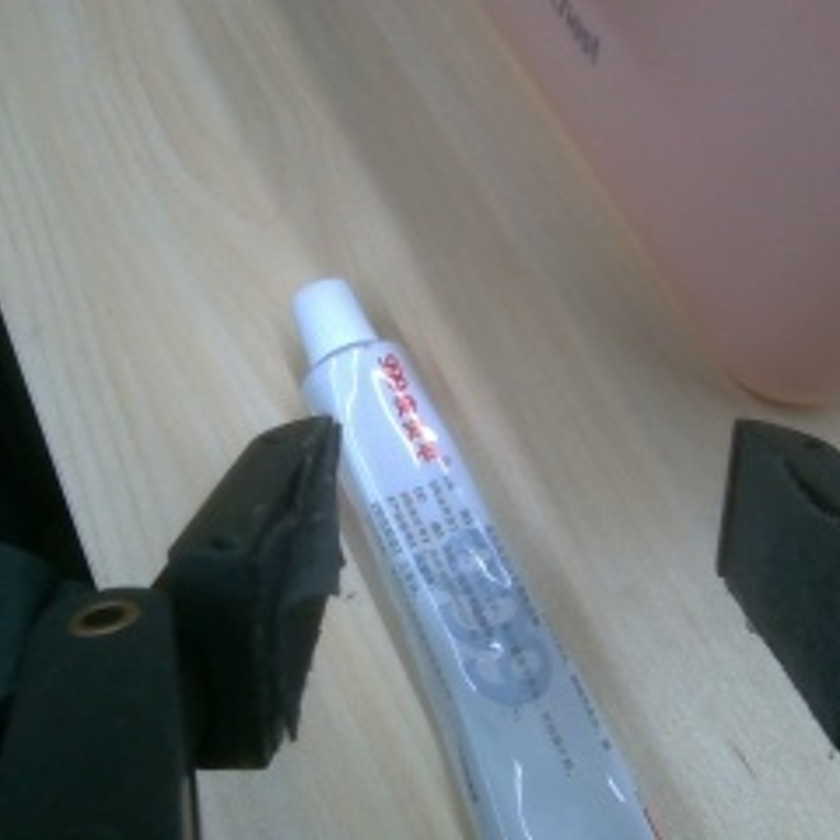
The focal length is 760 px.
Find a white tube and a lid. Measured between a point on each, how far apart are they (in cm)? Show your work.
White tube: at (537, 761), depth ≈ 12.2 cm
Lid: at (334, 327), depth ≈ 14.4 cm
Offset across the image ≈ 8.1 cm
Depth offset = 14.4 - 12.2 = 2.2 cm
Total distance = √(offset across the image² + depth offset²) = √(8.1² + 2.2²) = 8.4 cm
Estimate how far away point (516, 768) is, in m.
0.122
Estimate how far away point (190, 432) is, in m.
0.158
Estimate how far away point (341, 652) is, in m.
0.144
